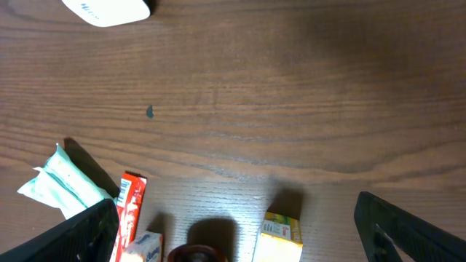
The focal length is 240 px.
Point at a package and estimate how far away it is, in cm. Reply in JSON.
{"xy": [279, 242], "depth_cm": 20.9}
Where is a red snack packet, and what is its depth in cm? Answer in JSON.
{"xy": [132, 188], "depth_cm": 29.7}
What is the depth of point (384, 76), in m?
0.240
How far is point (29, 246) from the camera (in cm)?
6.2
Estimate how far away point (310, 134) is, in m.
0.255
